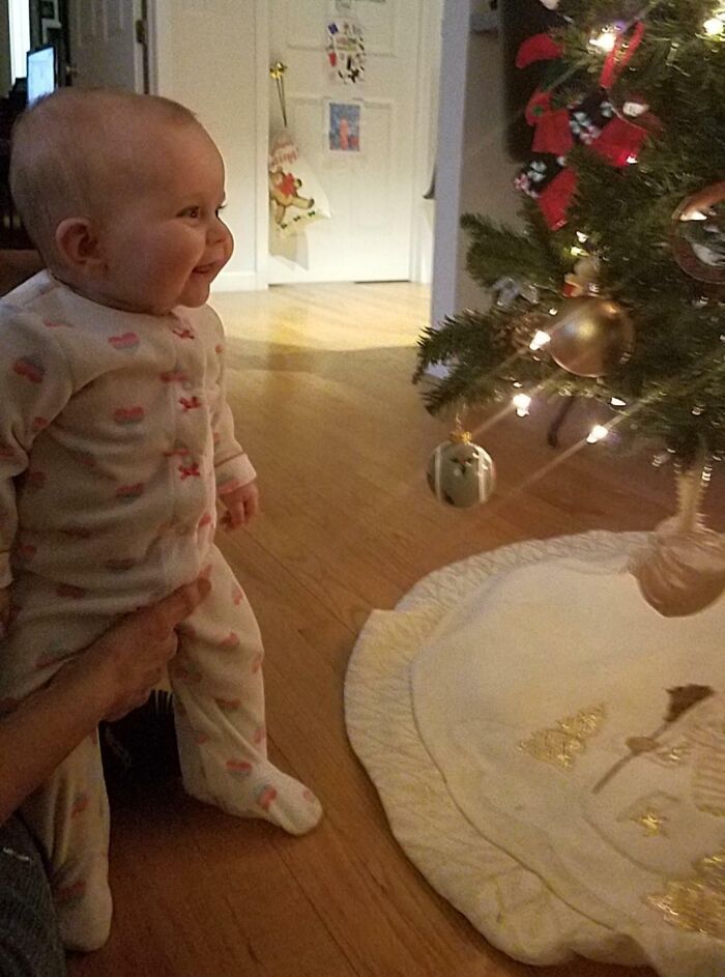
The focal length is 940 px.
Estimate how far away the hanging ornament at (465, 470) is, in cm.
116.8
